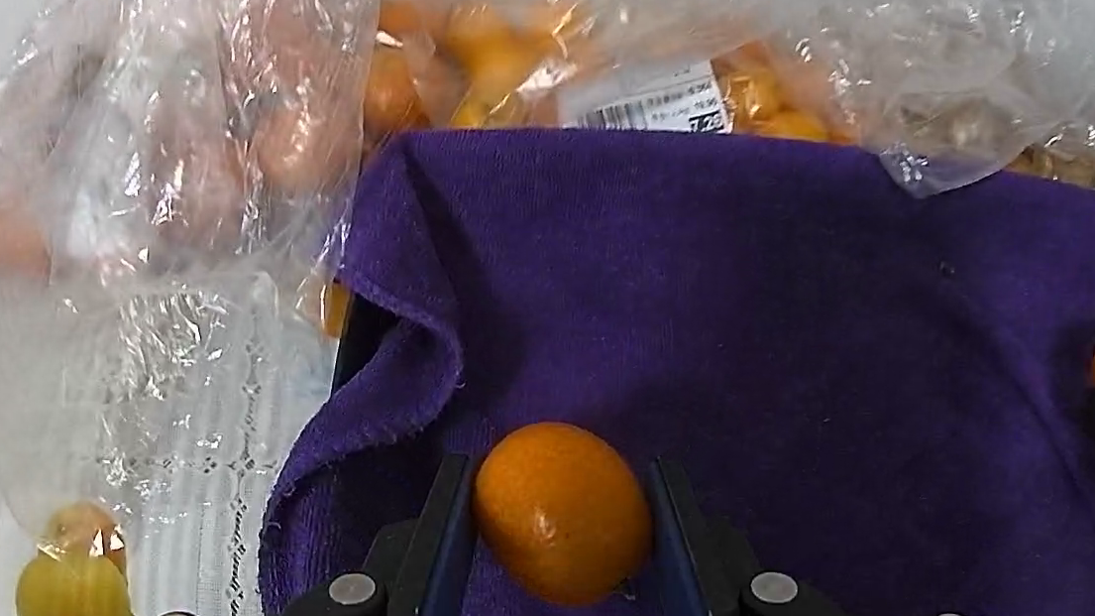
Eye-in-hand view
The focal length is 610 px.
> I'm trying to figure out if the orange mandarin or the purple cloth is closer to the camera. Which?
The orange mandarin.
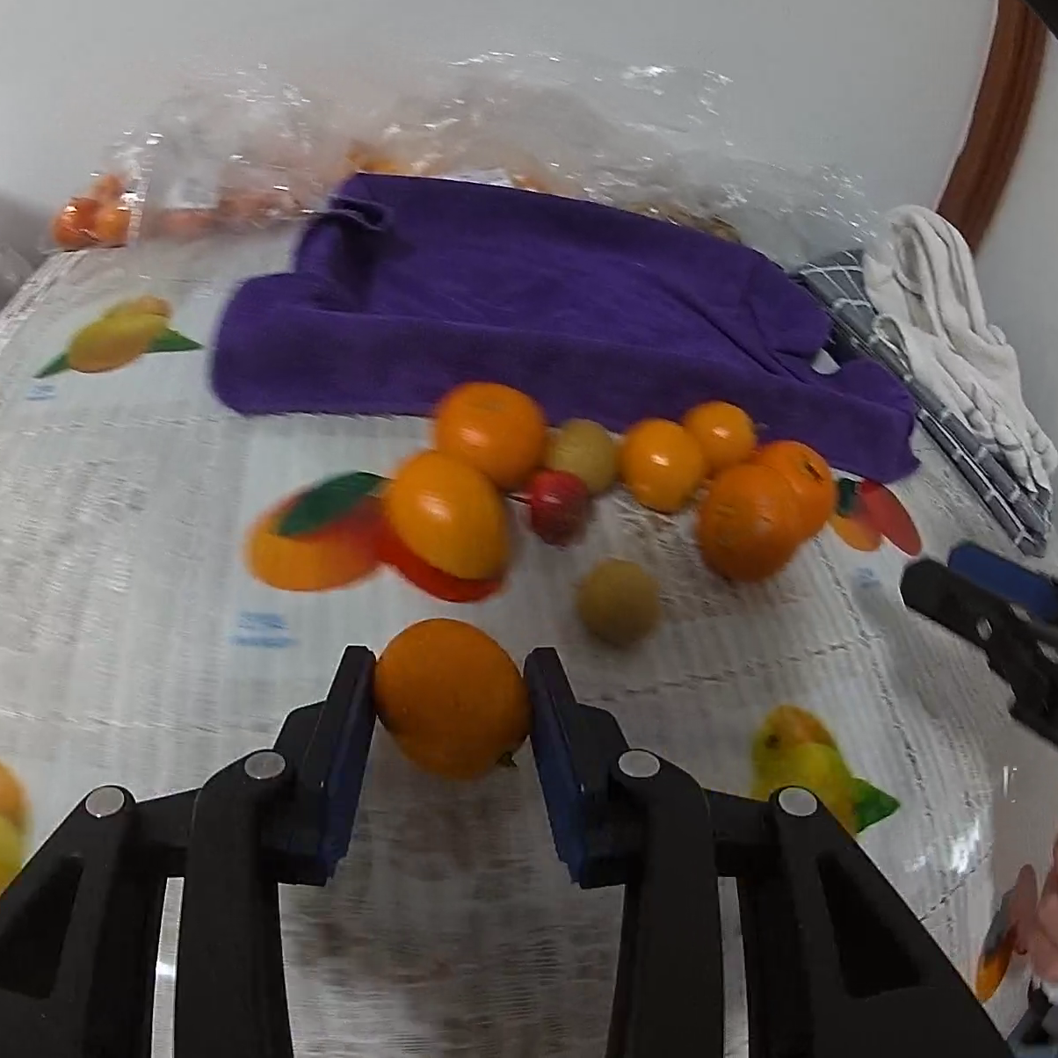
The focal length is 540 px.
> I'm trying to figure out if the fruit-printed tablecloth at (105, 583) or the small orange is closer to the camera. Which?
The small orange.
